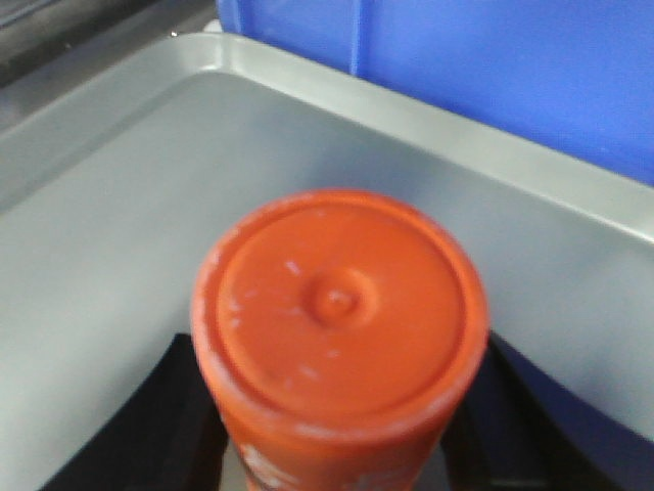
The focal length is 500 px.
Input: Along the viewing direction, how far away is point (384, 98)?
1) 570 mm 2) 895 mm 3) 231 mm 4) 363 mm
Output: 3
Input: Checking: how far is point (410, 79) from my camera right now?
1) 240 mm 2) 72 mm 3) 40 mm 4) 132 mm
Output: 1
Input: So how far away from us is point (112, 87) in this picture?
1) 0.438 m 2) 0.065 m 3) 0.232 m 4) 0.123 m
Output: 3
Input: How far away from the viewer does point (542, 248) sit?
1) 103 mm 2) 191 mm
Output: 2
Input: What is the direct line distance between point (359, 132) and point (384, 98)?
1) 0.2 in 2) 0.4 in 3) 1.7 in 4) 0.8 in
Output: 4
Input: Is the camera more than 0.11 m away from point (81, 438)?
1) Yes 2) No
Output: 1
